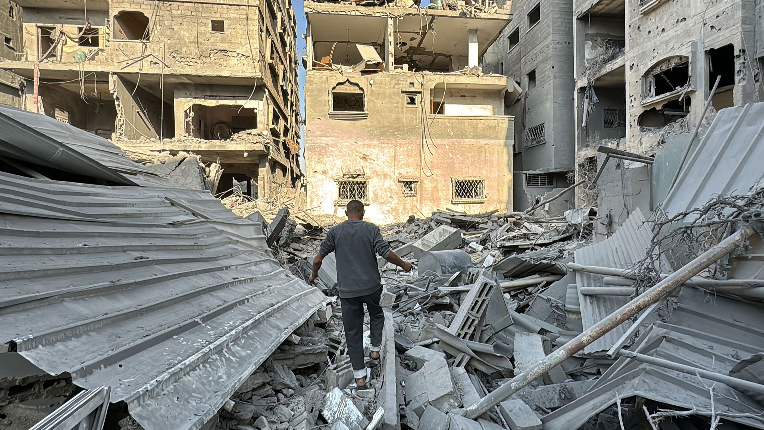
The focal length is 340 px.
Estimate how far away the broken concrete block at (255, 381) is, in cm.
257.2
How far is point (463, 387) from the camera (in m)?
2.96
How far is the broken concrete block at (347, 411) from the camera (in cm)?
240.6
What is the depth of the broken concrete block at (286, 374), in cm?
287.9
